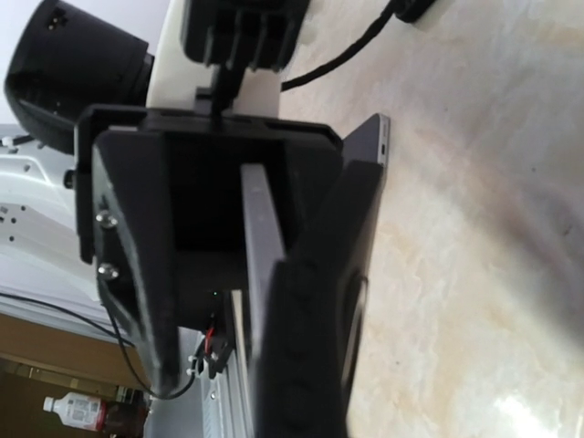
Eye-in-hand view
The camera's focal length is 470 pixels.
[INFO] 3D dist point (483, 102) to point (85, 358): 171.5 cm
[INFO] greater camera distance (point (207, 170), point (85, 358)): point (85, 358)
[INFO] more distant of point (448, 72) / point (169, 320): point (448, 72)
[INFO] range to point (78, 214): 17.1 cm
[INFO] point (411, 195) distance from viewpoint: 28.1 cm
